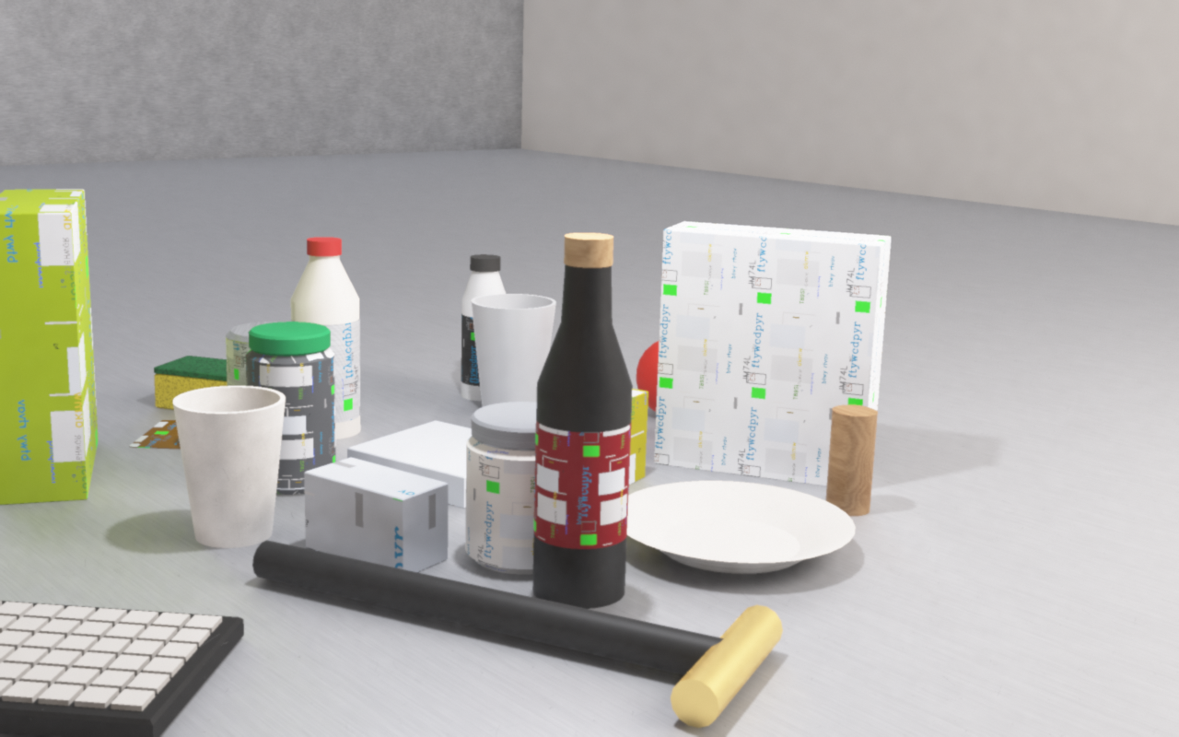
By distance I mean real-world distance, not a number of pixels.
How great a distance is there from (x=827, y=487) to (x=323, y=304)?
1.492 ft

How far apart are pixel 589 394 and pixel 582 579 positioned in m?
0.119

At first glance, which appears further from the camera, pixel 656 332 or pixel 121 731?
pixel 656 332

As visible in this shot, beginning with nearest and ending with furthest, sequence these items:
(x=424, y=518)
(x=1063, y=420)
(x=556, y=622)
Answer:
(x=556, y=622), (x=424, y=518), (x=1063, y=420)

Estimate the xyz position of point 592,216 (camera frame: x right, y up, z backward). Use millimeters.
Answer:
(7, 320, -2861)

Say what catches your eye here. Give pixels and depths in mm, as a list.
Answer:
- plate (736, 525): 1003 mm

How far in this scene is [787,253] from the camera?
1.084m

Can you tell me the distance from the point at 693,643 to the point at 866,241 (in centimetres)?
43.8

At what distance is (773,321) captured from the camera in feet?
3.607

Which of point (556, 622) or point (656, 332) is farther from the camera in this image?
point (656, 332)

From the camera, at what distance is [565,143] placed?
4505mm

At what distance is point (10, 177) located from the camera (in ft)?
10.754

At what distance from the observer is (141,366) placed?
1449 millimetres

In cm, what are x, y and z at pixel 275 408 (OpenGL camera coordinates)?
(-21.4, -2.7, -93.1)

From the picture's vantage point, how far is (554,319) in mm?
1765

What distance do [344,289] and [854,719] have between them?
0.636 metres

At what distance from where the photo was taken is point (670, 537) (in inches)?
38.36

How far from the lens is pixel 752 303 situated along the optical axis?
1.102 meters
